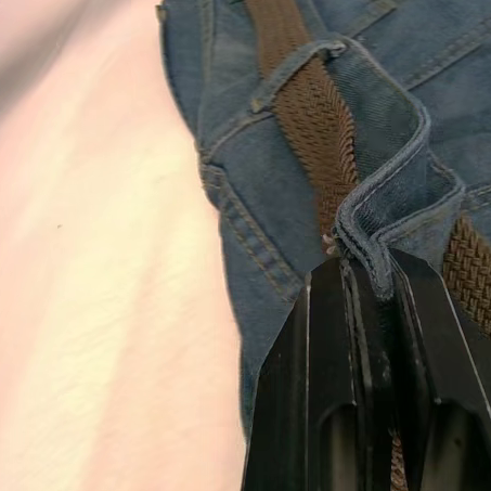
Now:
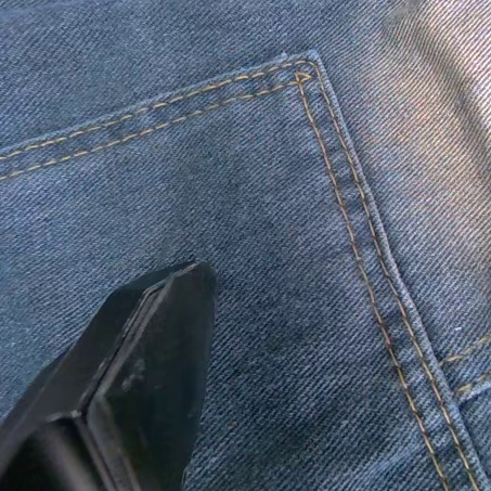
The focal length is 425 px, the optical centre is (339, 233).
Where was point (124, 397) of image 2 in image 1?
on the gripper
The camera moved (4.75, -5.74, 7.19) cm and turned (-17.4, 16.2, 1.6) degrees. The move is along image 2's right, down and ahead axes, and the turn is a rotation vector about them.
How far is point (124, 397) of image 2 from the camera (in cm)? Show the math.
Match in image 1: it moves with the camera, so can't triangulate
Depth by eye ≈ 5.9 cm
